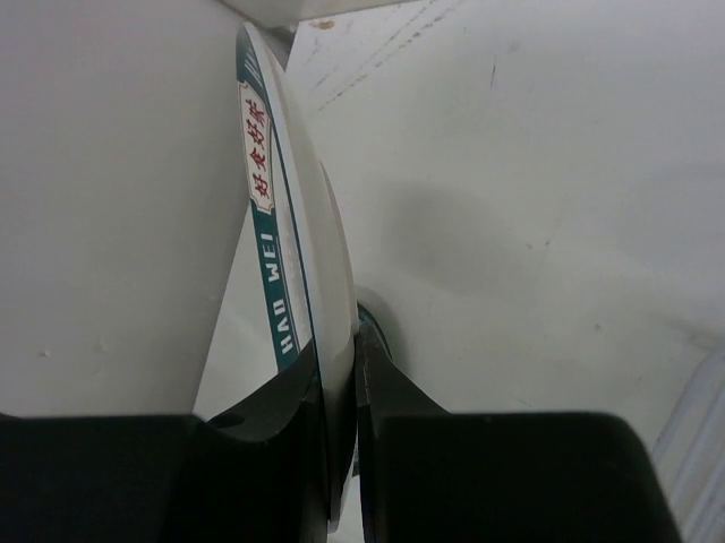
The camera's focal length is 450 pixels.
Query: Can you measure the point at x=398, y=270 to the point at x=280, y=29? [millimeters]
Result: 393 millimeters
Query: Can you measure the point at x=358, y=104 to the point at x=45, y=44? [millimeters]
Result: 328 millimeters
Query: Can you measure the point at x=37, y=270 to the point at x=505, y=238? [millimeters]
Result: 506 millimeters
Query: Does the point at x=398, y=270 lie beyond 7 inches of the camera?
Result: yes
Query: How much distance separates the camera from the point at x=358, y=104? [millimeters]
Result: 424 millimeters
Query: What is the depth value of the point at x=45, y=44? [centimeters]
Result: 45.0 centimeters
